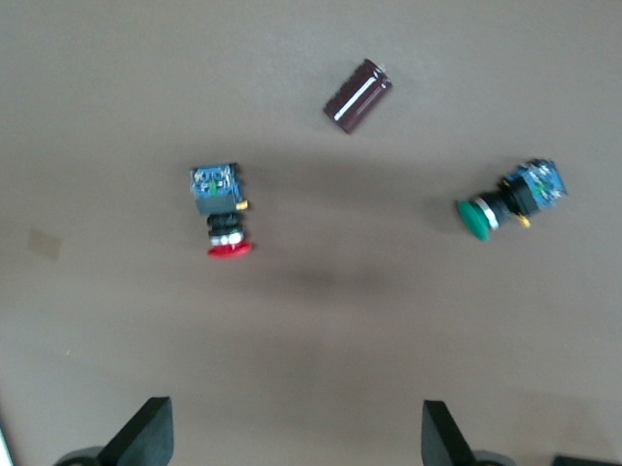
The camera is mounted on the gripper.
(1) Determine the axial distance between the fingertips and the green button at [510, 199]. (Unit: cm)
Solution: 19.2 cm
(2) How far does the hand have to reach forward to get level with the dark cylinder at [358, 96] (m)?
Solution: 0.177 m
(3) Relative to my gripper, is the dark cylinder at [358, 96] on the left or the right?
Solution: right
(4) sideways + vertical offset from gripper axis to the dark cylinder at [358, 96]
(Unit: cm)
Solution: 3.5 cm to the right and 16.0 cm up
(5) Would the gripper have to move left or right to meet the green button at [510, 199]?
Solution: right
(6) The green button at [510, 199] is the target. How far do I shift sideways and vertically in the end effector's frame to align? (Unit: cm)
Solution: 16.1 cm to the right and 8.3 cm up
